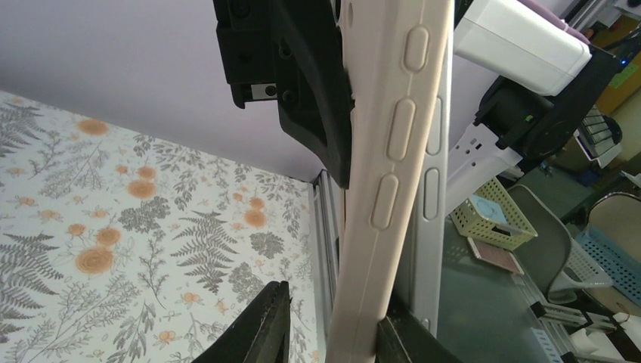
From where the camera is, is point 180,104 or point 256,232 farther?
point 180,104

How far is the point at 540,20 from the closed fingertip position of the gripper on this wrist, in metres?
0.311

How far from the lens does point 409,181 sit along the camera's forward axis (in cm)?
6.3

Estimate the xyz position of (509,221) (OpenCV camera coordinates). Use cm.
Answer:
(52.4, 11.3, 90.7)

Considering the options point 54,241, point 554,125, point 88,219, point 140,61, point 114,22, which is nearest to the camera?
point 554,125

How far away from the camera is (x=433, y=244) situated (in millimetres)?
73

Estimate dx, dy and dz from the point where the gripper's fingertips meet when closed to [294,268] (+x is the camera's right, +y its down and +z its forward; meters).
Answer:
(-0.049, 0.116, 0.461)

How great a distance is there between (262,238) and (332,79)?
504 mm

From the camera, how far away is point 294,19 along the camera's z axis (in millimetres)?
109

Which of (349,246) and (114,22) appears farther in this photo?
(114,22)

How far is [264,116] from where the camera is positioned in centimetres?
70.5

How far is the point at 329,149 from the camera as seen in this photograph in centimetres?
11.1

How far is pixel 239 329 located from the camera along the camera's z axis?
64mm

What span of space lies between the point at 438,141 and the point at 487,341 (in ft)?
2.289

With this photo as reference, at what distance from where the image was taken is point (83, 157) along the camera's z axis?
53.7cm

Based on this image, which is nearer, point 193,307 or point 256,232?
point 193,307

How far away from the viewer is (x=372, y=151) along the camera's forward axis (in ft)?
0.205

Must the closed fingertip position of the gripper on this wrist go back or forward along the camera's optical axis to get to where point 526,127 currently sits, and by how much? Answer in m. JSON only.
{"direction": "forward", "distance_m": 0.270}

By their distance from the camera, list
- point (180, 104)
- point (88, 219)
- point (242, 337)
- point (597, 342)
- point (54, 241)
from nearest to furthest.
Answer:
1. point (242, 337)
2. point (54, 241)
3. point (88, 219)
4. point (180, 104)
5. point (597, 342)

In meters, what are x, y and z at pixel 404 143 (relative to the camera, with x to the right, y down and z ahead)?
(0.015, -0.007, 0.061)

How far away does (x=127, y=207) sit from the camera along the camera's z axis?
0.505m

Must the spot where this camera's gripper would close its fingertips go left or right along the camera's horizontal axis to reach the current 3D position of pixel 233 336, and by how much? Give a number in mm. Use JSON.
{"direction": "left", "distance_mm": 18}

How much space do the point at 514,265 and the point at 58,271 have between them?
943 mm

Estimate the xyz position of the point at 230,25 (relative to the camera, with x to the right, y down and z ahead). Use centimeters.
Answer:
(-3.7, -6.3, 13.3)

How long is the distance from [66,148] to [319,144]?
0.582 metres

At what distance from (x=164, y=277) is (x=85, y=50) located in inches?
17.75

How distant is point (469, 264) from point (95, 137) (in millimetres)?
830
